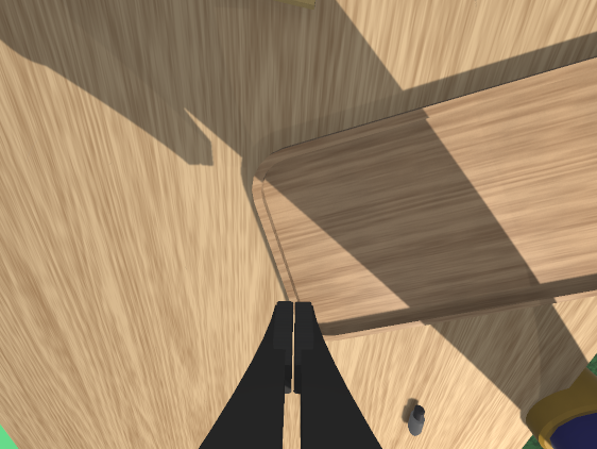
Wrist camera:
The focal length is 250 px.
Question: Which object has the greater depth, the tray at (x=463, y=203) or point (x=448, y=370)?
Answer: Point (x=448, y=370).

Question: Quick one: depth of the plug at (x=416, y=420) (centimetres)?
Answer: 25.6 centimetres.

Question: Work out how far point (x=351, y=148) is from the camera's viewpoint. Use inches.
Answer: 6.4 inches.

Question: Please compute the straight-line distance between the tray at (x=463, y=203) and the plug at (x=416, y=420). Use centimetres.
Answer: 23.8 centimetres.

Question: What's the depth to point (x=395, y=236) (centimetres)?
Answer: 18.6 centimetres.

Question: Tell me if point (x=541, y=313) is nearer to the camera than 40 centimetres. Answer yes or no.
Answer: Yes.

